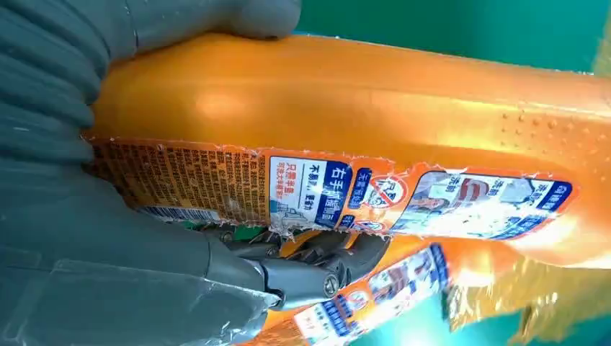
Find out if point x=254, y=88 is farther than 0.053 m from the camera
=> yep
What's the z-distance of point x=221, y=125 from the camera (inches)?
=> ~3.4 in
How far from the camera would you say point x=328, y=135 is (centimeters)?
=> ~8.9 cm
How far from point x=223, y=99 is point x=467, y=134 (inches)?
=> ~2.8 in
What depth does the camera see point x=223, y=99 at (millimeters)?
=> ~85 mm
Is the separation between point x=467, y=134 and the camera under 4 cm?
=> nope
